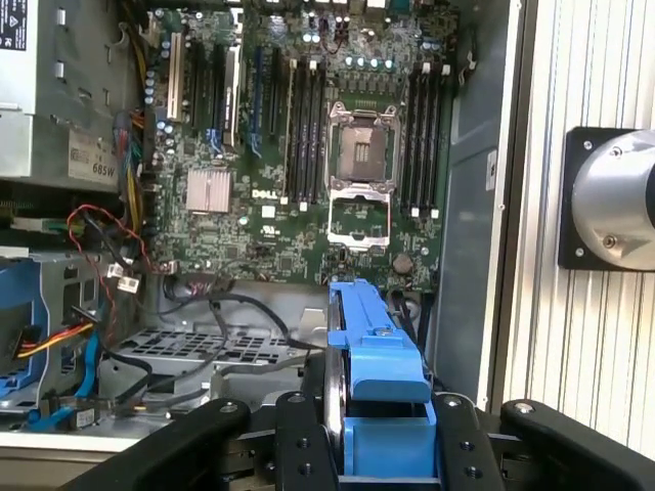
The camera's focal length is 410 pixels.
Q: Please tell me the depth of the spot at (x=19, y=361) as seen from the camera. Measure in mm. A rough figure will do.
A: Around 371 mm.
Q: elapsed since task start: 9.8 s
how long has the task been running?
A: 9.8 s
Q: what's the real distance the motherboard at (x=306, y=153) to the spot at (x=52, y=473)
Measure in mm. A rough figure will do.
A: They're about 345 mm apart.
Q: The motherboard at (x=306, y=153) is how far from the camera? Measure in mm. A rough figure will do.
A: The motherboard at (x=306, y=153) sits about 430 mm away.
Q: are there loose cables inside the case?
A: Yes, several.
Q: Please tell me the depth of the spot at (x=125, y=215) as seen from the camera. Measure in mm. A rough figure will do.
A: 376 mm, roughly.
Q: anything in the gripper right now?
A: Doesn't look like it's holding anything.
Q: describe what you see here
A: A wrist view with blue gripper fingers over an open desktop computer case, showing a green circuit board, loose cables and a metal power supply, with a ridged metal surface to the right.
